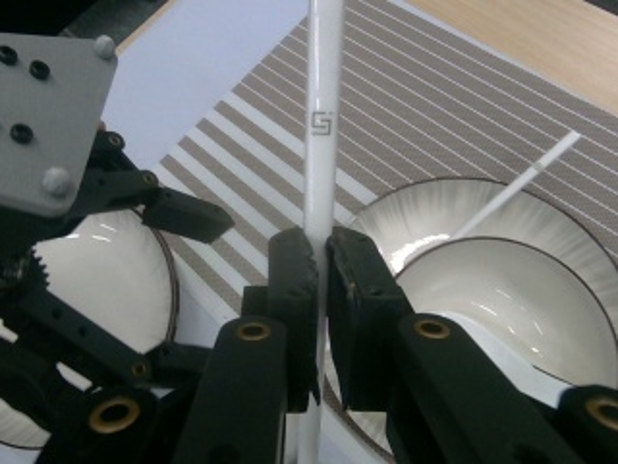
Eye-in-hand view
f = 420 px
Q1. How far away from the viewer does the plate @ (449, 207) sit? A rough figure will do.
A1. 12 inches

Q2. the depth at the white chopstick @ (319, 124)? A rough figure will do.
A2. 4 inches

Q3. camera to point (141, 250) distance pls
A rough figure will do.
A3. 12 inches

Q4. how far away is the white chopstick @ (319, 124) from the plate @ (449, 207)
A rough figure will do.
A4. 9 inches

